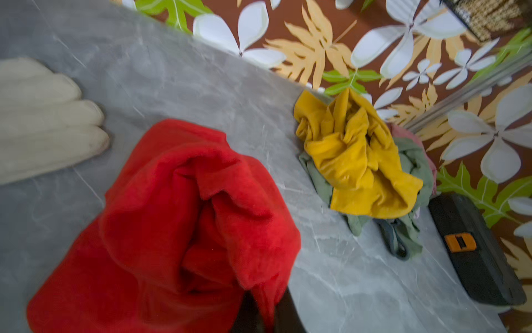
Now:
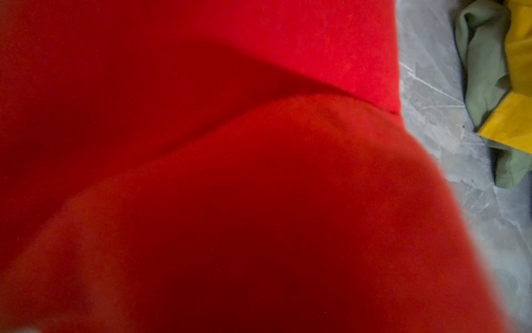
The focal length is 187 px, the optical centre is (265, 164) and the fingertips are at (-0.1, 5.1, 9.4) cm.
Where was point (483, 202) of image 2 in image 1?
[350, 247]
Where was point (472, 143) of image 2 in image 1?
[330, 214]
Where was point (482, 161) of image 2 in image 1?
[340, 223]
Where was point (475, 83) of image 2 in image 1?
[317, 185]
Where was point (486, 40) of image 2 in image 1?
[312, 167]
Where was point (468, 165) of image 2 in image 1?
[332, 227]
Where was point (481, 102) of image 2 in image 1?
[325, 193]
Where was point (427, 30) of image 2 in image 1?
[286, 165]
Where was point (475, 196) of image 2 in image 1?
[343, 245]
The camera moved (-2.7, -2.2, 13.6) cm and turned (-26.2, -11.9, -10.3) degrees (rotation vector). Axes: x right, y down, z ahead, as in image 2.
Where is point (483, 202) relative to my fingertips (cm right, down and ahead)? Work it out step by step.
Match in image 1: (350, 247)
Lens distortion: small
With the camera's turn undone = (350, 247) rotated by (26.2, 11.9, 10.3) degrees = (380, 178)
Parallax in x = 380 - 483 = -103 px
Pixels from centre = 380 - 265 = 115 px
Depth = (focal length * move right - pixels from centre * move ahead) / parallax = (187 * (-2.7) - 115 * 13.6) / (-103) = (-504.9 - 1564) / (-103) = -2068.9 / (-103) = 20.1 cm
Right of the camera: about 23.6 cm
Down from the camera: about 3.8 cm
From the fingertips = (right, down, depth) - fingertips = (23.6, 3.8, 20.1) - (-0.1, 5.1, 9.4) = (23.7, -1.3, 10.7) cm
Is that point where the fingertips would close? no
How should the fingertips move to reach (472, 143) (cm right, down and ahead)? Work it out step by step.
Match in image 1: (330, 214)
Lens distortion: small
With the camera's turn undone = (330, 214) rotated by (26.2, 11.9, 10.3) degrees = (372, 143)
Parallax in x = 372 - 472 = -100 px
Pixels from centre = 372 - 265 = 107 px
Depth = (focal length * move right - pixels from centre * move ahead) / parallax = (187 * (-2.7) - 107 * 13.6) / (-100) = (-504.9 - 1455.2) / (-100) = -1960.1 / (-100) = 19.6 cm
Right of the camera: about 21.9 cm
Down from the camera: about -2.0 cm
From the fingertips = (right, down, depth) - fingertips = (21.9, -2.0, 19.6) - (-0.1, 5.1, 9.4) = (22.0, -7.1, 10.2) cm
Is that point where the fingertips would close? no
